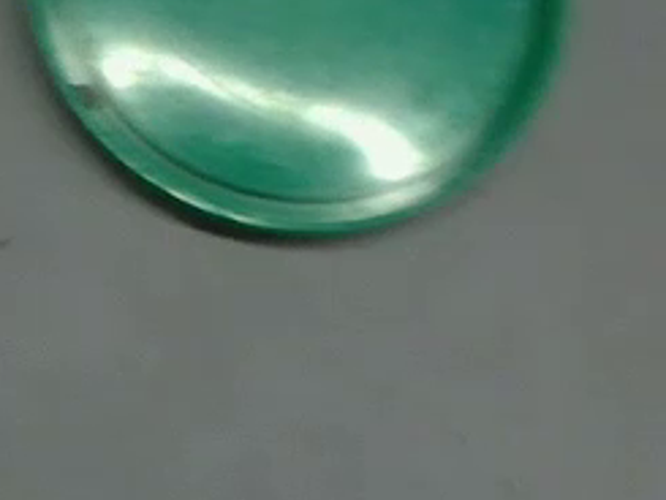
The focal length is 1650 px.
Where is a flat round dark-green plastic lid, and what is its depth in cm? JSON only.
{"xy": [297, 6], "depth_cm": 26.9}
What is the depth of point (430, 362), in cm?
26.6
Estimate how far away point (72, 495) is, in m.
0.259
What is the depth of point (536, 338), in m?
0.268
